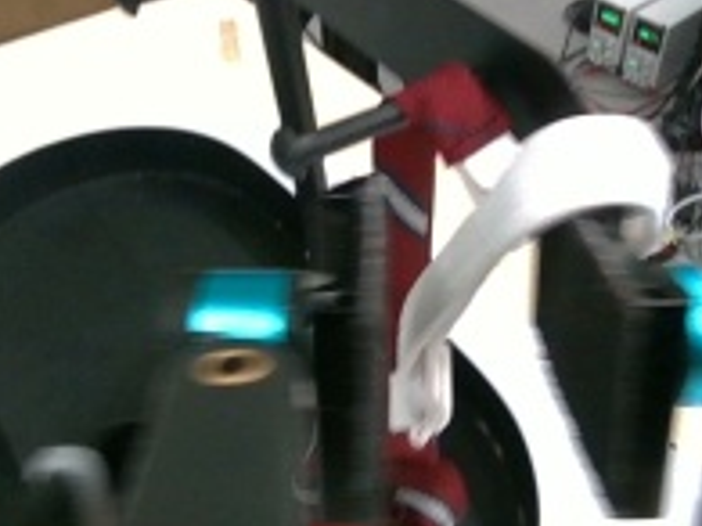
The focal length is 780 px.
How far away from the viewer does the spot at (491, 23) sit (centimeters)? Approximately 13 centimeters.
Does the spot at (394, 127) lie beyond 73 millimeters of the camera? Yes.
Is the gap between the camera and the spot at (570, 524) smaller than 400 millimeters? Yes.
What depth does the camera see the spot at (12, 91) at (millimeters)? Approximately 475 millimeters.
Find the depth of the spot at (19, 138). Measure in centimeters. Approximately 44 centimeters.
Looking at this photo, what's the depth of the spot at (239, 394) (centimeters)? Approximately 7 centimeters.
